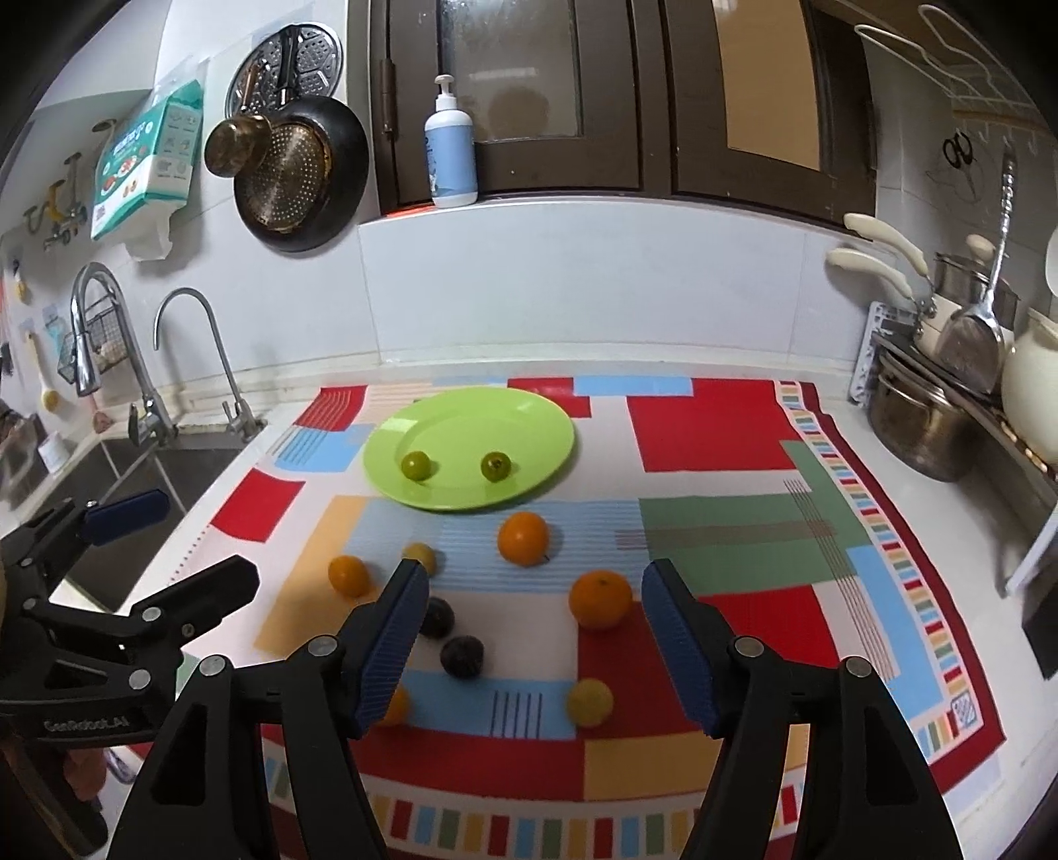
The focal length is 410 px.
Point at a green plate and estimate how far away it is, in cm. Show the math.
Location: (461, 425)
Endpoints: (364, 468), (573, 428)
Size in pixels = √((573 - 364)² + (468 - 428)²) = 213 px
Actual size ≈ 21.6 cm
Depth = focal length · actual size / size in pixels = 410 · 21.6 / 213 = 41.6 cm
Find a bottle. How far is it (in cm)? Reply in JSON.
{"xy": [449, 129], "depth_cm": 36.3}
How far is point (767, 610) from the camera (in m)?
0.245
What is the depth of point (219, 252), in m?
0.439
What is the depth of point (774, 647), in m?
0.220
